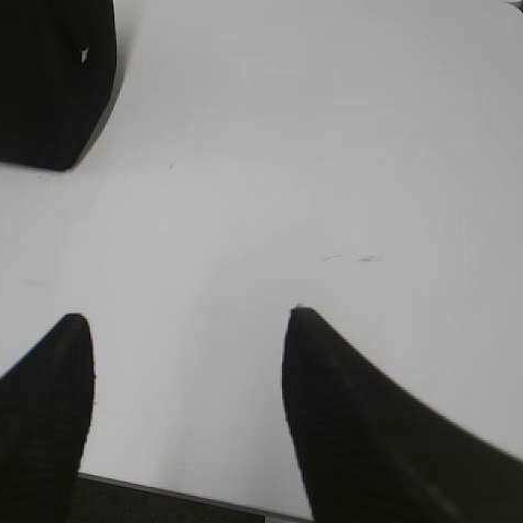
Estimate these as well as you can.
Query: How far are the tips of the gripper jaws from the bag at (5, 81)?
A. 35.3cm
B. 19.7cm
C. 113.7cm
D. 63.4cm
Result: A
